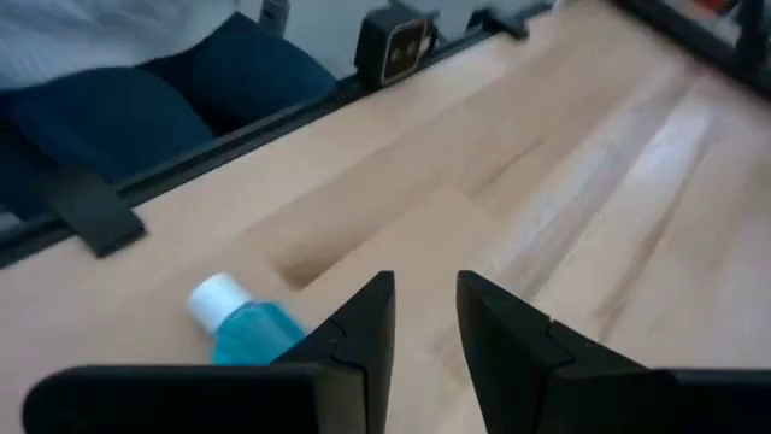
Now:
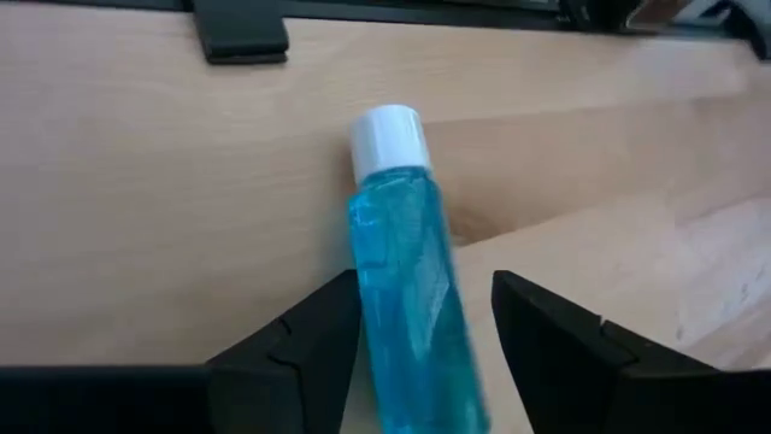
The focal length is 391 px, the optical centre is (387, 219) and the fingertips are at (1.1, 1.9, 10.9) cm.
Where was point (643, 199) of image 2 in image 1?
[439, 194]
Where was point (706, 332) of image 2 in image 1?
[512, 257]
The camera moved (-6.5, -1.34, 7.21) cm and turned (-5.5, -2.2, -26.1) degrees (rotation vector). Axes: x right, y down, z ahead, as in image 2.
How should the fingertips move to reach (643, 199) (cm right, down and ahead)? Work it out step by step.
Match in image 1: (439, 194)
Lens distortion: small
With the camera's turn undone = (439, 194) rotated by (5.5, 2.2, 26.1) degrees = (469, 186)
Disparity in x = 469 - 643 = -174 px
Pixels from centre = 469 - 387 = 82 px
Depth = (focal length × move right - pixels from centre × move ahead) / disparity = (391 × (-6.5) - 82 × 7.21) / (-174) = (-2541.5 - 591.22) / (-174) = -3132.72 / (-174) = 18.0 cm
Right of the camera = (x - centre x) × depth / focal length = (643 - 387) × 18.0 / 391 = 11.8 cm
Down from the camera = (y - centre y) × depth / focal length = (199 - 219) × 18.0 / 391 = -0.9 cm
Offset = (right, down, depth) - fingertips = (11.8, -0.9, 18.0) - (1.1, 1.9, 10.9) = (10.7, -2.8, 7.1) cm
Is that point where the fingertips would close? no
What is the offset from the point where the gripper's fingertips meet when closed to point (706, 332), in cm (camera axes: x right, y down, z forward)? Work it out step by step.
Match in image 1: (512, 257)
Lens distortion: small
With the camera's turn undone = (512, 257) rotated by (5.5, 2.2, 26.1) degrees = (505, 275)
Disparity in x = 505 - 706 = -201 px
Pixels from centre = 505 - 387 = 118 px
Depth = (focal length × move right - pixels from centre × move ahead) / disparity = (391 × (-6.5) - 118 × 7.21) / (-201) = (-2541.5 - 850.78) / (-201) = -3392.28 / (-201) = 16.9 cm
Right of the camera ≈ 14.0 cm
Down from the camera ≈ 4.9 cm
Offset = (right, down, depth) - fingertips = (14.0, 4.9, 16.9) - (1.1, 1.9, 10.9) = (12.9, 3.0, 6.0) cm
Is that point where the fingertips would close? no
